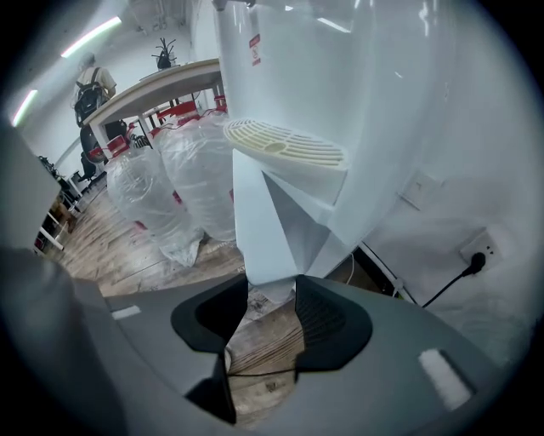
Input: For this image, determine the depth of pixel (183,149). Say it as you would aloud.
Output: Twenty-seven centimetres.
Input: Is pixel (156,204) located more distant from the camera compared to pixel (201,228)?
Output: No.
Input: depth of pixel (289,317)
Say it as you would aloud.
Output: Thirty-five centimetres.
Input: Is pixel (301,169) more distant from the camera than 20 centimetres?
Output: No.
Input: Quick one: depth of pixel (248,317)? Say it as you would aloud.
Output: Thirty-six centimetres.
